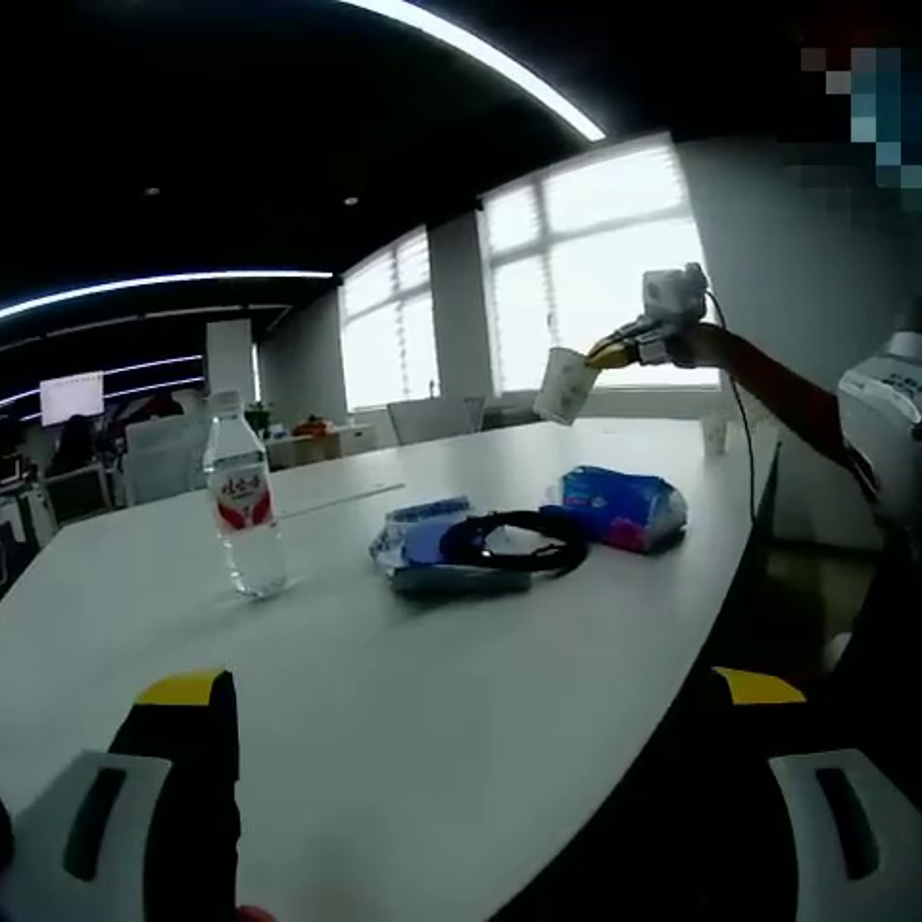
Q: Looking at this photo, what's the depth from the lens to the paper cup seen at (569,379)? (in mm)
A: It's roughly 479 mm from the lens.
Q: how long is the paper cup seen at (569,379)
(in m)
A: Estimated 0.091 m.
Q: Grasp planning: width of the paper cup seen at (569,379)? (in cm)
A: Best guess: 5.7 cm.
